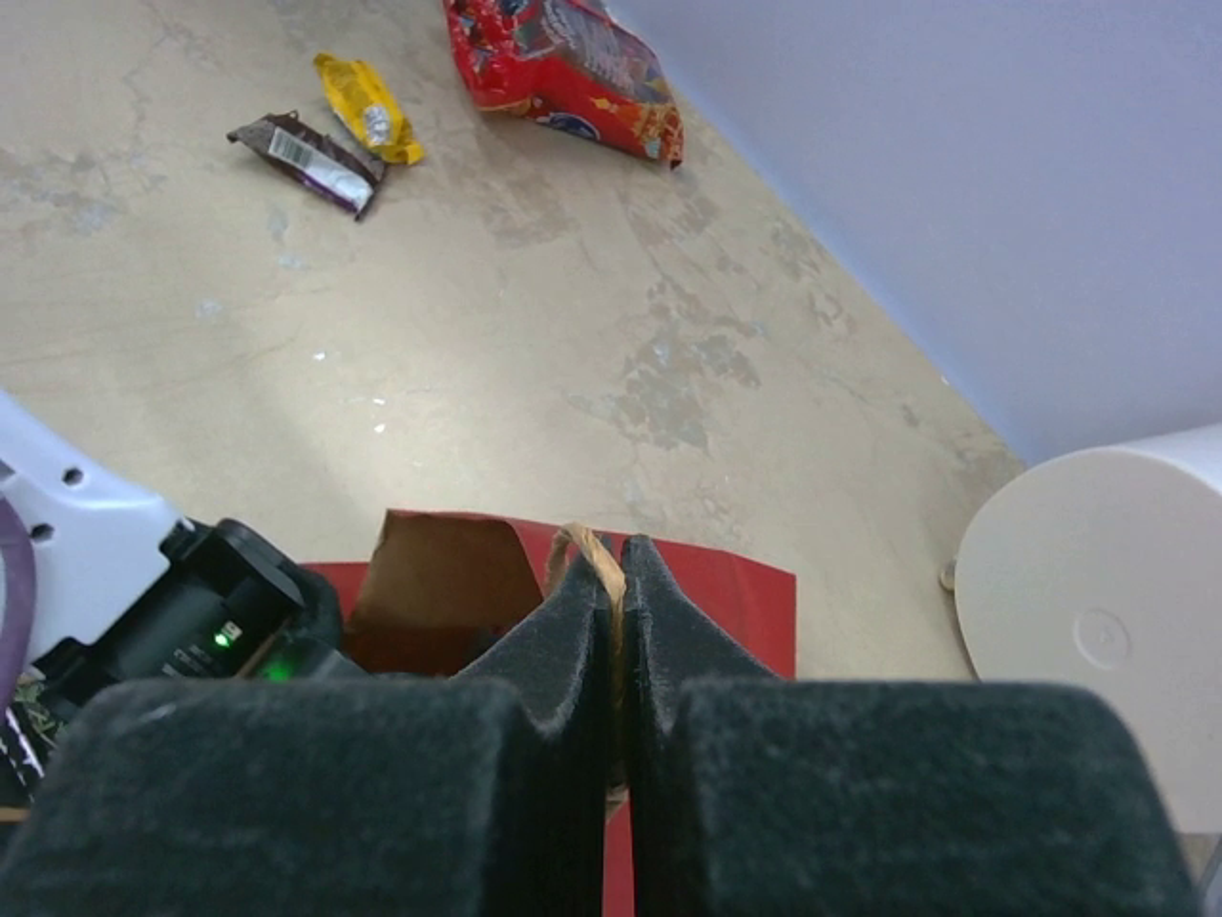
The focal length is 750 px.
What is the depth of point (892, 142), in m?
0.66
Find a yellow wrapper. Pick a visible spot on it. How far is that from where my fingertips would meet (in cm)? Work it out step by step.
Where the fingertips would meet: at (617, 548), depth ≈ 15.0 cm
Yellow wrapper: at (358, 96), depth ≈ 61.0 cm
Forward = object depth - fingertip depth = 61.0 - 15.0 = 46.0 cm
Right of the fingertips ≈ -21.7 cm
Down from the fingertips ≈ -32.1 cm
Straight-line distance = √(forward² + right² + down²) = √(46.0² + (-21.7)² + (-32.1)²) = 60.1 cm
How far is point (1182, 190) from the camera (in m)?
0.52
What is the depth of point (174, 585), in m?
0.25
